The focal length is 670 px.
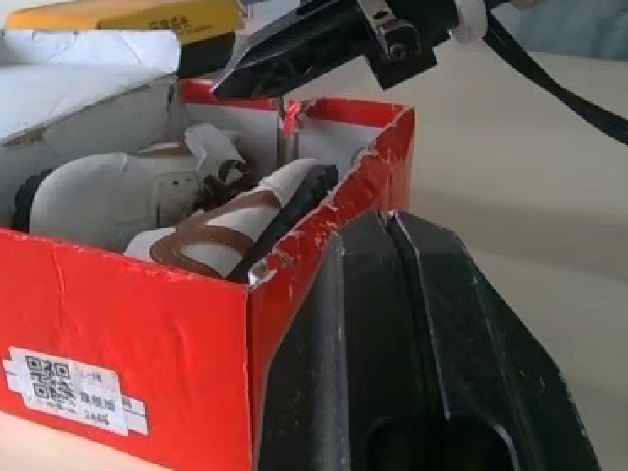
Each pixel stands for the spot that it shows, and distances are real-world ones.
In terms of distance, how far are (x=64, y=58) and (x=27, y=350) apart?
231mm

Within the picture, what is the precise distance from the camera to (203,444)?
0.679 feet

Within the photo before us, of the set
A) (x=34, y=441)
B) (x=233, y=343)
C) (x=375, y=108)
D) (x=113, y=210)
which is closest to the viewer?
(x=233, y=343)

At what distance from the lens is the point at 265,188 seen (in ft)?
0.870

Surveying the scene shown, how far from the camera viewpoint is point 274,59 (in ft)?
0.961

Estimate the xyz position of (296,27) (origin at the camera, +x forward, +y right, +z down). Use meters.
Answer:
(0.288, -0.008, -0.092)

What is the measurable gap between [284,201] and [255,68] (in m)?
0.076

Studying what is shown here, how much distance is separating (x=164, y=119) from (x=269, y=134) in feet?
0.192

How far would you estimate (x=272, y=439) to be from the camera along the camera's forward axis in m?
0.064

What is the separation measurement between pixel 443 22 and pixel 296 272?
0.451ft

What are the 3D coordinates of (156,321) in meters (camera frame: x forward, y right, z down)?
(0.194, -0.045, 0.025)

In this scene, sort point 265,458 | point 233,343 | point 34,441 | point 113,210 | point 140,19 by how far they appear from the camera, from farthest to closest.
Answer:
point 140,19 → point 113,210 → point 34,441 → point 233,343 → point 265,458

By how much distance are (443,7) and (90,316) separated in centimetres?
17.8

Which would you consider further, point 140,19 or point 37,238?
point 140,19

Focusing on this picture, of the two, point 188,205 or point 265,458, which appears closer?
point 265,458

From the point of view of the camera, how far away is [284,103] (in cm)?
33.8

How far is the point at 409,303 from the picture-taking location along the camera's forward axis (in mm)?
70

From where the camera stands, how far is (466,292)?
2.85 inches

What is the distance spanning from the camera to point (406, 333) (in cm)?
6.6

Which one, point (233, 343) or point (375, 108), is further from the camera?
point (375, 108)

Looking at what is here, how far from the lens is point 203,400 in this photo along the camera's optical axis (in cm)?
19.9

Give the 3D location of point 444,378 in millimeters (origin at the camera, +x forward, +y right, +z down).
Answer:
(63, 12, 14)

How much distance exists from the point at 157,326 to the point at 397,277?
134mm
